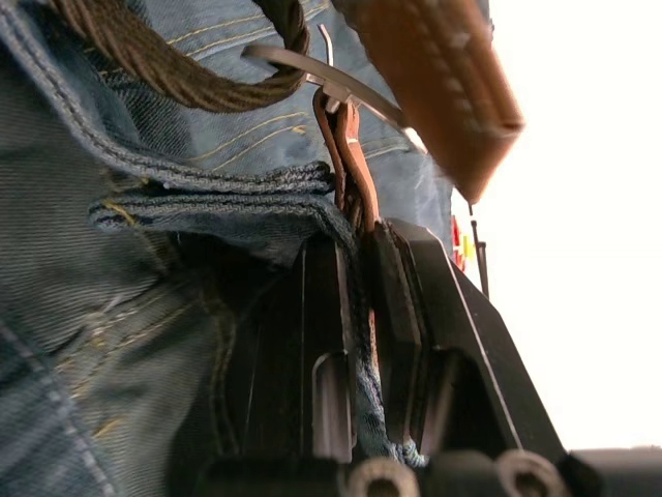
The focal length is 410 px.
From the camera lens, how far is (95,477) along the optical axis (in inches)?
3.44

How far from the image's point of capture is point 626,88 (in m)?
0.537

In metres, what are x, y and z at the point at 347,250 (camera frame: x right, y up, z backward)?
(0.003, -0.002, -0.082)

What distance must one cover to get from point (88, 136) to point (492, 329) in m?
0.086

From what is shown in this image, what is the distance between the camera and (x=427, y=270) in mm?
70

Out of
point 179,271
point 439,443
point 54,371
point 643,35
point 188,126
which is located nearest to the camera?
point 439,443

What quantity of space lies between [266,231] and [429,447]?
0.174 ft

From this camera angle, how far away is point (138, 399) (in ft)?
0.322

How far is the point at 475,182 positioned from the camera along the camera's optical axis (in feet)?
0.199

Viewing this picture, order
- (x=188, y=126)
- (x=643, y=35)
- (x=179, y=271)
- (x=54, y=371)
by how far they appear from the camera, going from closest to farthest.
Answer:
(x=54, y=371), (x=179, y=271), (x=188, y=126), (x=643, y=35)

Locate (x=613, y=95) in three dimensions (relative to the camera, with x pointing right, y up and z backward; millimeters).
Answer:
(380, 196, -545)

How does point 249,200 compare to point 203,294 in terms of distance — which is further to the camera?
point 203,294

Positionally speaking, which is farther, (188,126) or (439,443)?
(188,126)

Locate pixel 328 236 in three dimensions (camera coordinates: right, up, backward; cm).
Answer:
(-0.1, 0.1, -8.3)

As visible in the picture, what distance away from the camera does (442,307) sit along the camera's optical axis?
64 millimetres

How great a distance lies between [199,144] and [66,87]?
0.213 feet

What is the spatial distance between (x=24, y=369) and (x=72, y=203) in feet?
0.119

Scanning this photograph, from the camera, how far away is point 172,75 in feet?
0.284

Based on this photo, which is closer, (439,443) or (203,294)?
(439,443)

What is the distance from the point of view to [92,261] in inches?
3.72

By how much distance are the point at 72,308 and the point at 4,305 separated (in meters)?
0.012

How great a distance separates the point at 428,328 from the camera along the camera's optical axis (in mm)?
62
